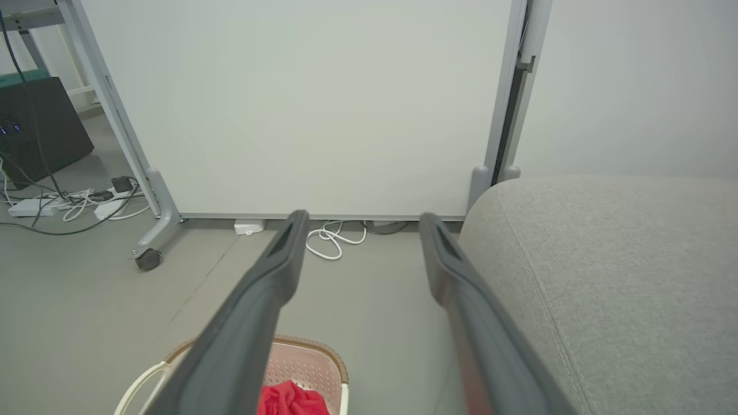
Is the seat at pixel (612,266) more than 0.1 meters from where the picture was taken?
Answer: yes
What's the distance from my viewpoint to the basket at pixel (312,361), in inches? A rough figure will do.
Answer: It's 17 inches away.
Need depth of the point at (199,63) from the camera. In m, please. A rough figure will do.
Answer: Roughly 0.66 meters.
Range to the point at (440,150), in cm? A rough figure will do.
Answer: It's about 73 centimeters away.
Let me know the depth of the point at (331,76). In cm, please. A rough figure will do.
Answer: The camera is 65 centimeters from the point at (331,76).
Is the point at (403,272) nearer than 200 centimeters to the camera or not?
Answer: yes
